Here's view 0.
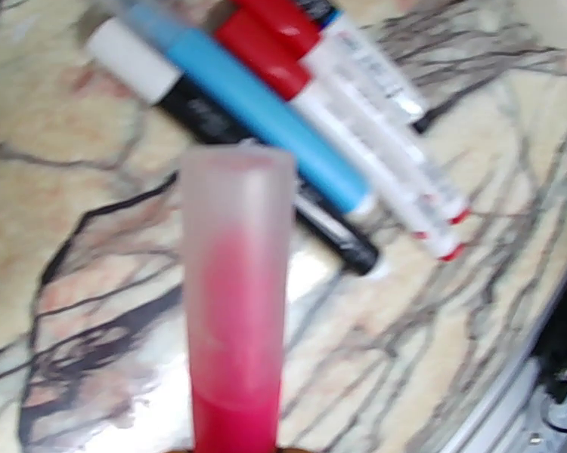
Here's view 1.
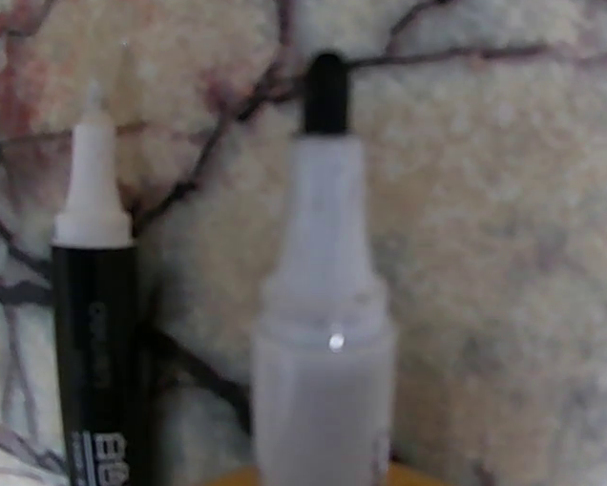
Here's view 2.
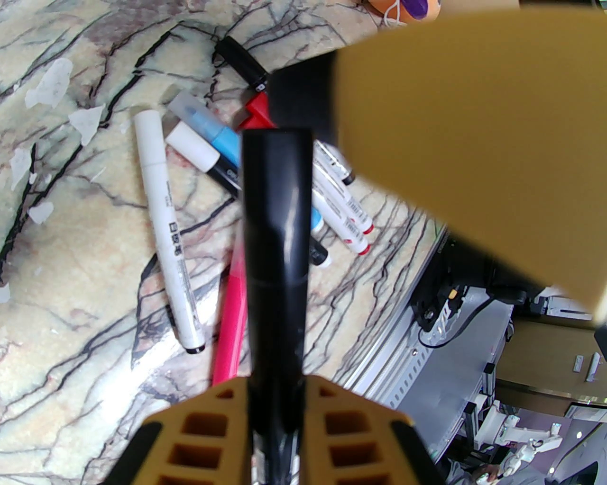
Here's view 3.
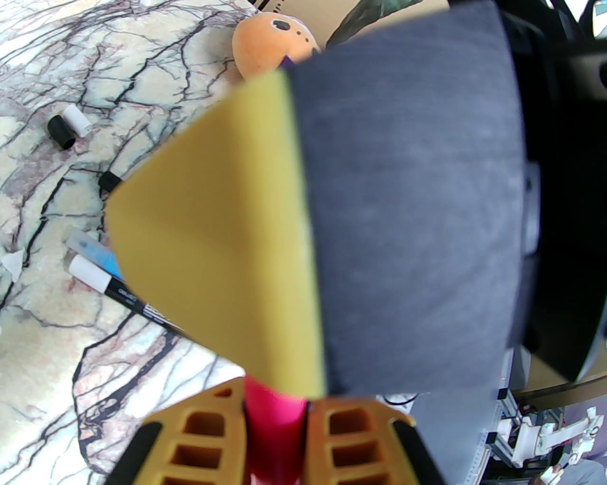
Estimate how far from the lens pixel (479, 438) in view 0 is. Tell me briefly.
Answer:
Looks like 10.5 inches.
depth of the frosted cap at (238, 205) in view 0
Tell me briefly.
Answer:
Around 2.4 inches.
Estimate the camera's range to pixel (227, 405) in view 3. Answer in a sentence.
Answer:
The camera is 2.8 inches from pixel (227, 405) in view 3.
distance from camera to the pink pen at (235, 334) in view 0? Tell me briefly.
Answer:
2.6 inches or so.
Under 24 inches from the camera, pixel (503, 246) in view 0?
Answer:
Yep.
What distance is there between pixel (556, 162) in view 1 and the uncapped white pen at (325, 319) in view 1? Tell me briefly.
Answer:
Roughly 2.0 inches in a straight line.
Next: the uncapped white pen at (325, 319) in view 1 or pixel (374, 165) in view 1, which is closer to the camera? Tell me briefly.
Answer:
Looks like the uncapped white pen at (325, 319) in view 1.
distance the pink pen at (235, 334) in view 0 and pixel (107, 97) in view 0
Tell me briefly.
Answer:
Roughly 5.0 inches in a straight line.
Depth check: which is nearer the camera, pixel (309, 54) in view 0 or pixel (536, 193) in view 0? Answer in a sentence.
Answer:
Pixel (309, 54) in view 0 is closer to the camera.
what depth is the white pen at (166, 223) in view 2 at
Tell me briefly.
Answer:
Around 6.4 inches.
